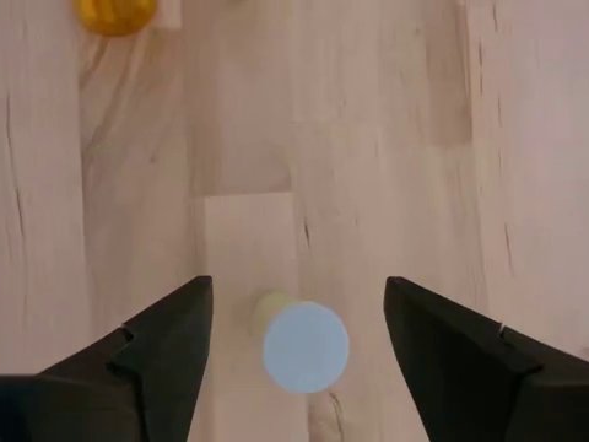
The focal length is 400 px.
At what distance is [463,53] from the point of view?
8.13 inches

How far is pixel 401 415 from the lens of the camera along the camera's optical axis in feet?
0.602

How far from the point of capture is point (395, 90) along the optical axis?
19.8 cm

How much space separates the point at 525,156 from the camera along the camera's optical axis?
20.8 cm

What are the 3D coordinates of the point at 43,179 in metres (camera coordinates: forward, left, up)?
(0.161, 0.106, 0.017)

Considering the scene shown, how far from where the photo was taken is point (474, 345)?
0.234 ft

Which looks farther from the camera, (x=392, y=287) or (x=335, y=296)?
(x=335, y=296)

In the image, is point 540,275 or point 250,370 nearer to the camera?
point 250,370

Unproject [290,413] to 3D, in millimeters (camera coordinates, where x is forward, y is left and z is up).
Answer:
(173, 2, -84)

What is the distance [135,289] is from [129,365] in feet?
0.376

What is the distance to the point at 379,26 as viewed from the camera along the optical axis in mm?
199

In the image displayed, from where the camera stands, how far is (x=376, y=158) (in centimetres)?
19.2

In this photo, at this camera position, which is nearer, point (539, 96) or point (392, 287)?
point (392, 287)

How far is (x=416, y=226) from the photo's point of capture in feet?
0.634

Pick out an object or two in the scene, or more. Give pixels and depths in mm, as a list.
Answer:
- small pale bottle (303, 346): 116 mm

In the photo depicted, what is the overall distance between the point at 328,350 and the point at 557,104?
186mm

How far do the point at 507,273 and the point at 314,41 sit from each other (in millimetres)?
146

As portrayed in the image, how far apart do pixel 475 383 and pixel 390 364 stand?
0.120 m
